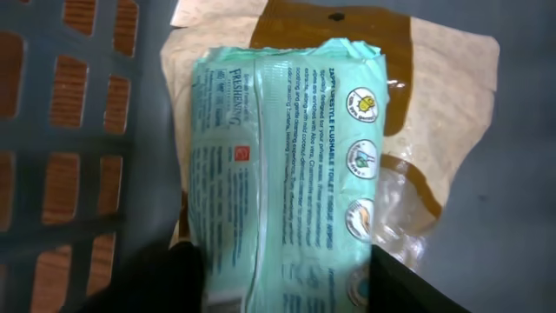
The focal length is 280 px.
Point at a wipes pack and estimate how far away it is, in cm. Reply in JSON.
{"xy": [282, 165], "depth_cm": 8.2}
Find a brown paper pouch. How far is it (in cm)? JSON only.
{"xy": [426, 96], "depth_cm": 12.0}
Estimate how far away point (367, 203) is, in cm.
8.0
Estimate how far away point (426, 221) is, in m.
0.122
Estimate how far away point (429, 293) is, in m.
0.062
